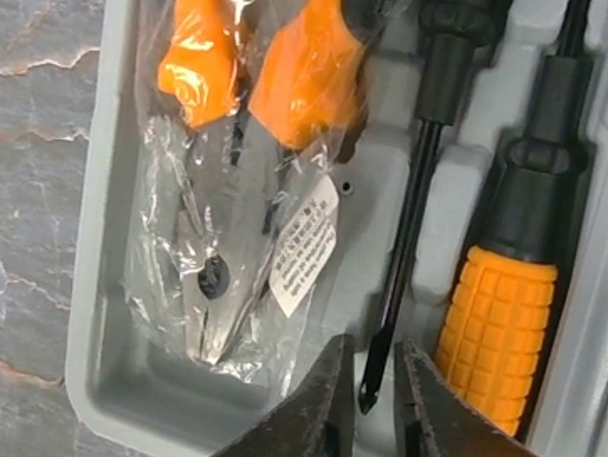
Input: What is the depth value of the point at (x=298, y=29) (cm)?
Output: ~13.8 centimetres
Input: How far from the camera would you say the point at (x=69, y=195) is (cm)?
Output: ~19.8 centimetres
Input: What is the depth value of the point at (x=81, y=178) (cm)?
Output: ~19.6 centimetres
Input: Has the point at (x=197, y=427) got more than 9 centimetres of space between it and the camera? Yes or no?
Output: Yes
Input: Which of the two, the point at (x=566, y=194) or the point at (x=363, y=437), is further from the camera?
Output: The point at (x=363, y=437)
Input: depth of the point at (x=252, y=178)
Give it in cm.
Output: ~14.7 centimetres
